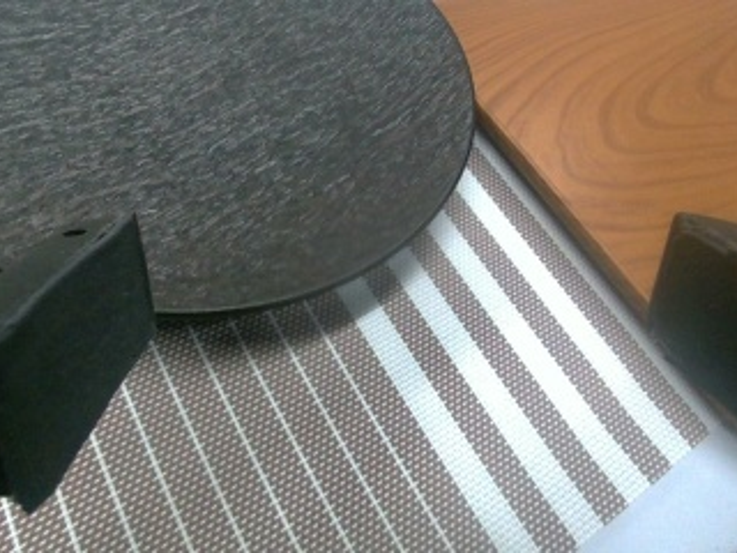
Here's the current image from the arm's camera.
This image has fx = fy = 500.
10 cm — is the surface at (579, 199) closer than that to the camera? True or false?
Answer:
False
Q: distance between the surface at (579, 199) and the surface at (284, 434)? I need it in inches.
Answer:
6.0 in
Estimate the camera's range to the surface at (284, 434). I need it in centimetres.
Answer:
15.4 cm
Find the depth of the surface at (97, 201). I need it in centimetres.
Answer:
16.2 cm
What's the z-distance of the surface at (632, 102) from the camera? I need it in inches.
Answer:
9.5 in
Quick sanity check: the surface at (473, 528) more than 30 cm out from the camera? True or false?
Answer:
False
